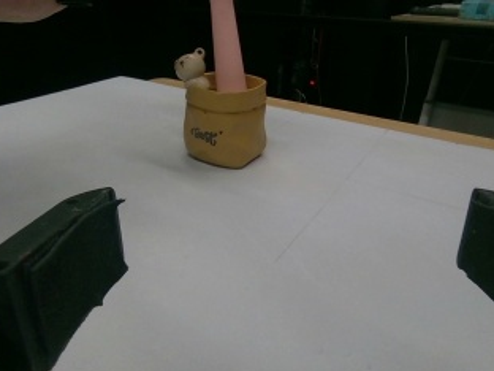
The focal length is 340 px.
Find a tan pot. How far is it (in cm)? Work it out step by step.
Pixel: (225, 130)
Opposite edges: (184, 122), (263, 122)
Span in the image = 263 − 184 = 79 px
Actual span ≈ 7.8 cm
Distance = focal length × actual span ÷ span in the image = 340 × 7.8 ÷ 79 = 33.6 cm
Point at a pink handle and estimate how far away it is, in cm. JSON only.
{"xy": [230, 70], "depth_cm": 32.5}
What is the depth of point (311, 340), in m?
0.18
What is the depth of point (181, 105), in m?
0.52
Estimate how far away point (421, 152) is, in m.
0.37
